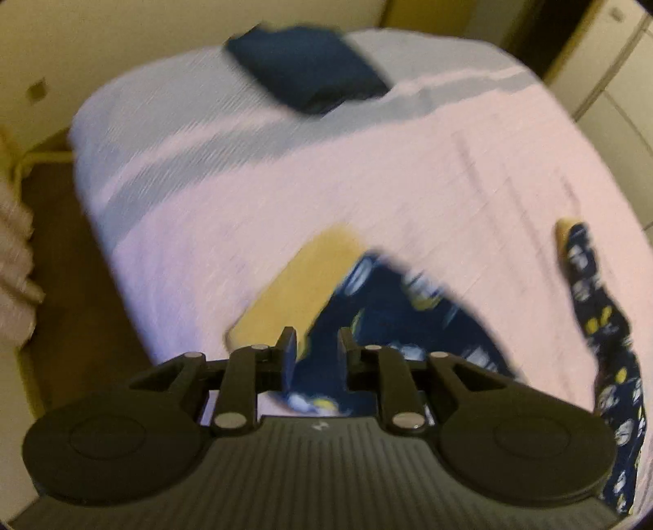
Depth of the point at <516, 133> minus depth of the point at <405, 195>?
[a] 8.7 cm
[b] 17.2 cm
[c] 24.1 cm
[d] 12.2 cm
[b]

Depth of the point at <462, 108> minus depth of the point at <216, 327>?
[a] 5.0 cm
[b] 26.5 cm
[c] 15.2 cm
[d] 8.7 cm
[b]

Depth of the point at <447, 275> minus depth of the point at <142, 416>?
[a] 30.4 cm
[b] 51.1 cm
[a]

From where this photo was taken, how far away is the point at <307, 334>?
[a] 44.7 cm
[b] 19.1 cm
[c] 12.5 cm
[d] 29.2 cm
[d]

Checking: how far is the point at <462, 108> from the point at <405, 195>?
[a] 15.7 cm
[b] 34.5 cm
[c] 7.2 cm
[b]

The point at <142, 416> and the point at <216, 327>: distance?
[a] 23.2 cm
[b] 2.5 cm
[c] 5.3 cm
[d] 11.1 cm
[a]

